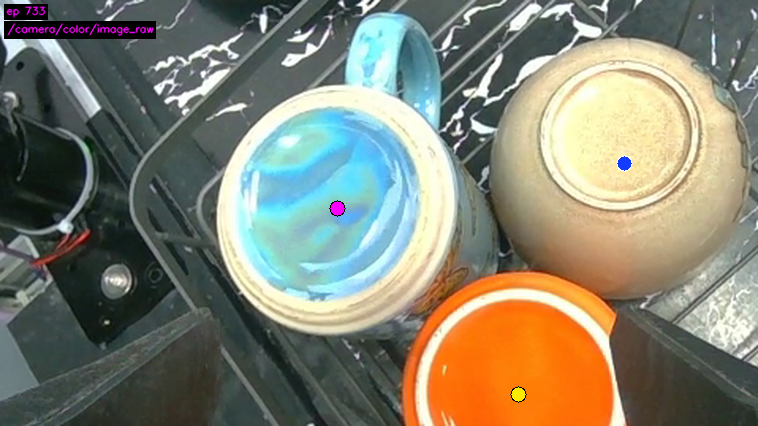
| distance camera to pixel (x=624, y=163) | 25.5 centimeters |
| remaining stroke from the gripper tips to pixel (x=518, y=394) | 2.3 centimeters |
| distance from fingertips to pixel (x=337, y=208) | 8.2 centimeters |
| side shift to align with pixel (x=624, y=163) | right by 7.6 centimeters |
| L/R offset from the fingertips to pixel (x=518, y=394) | right by 3.2 centimeters |
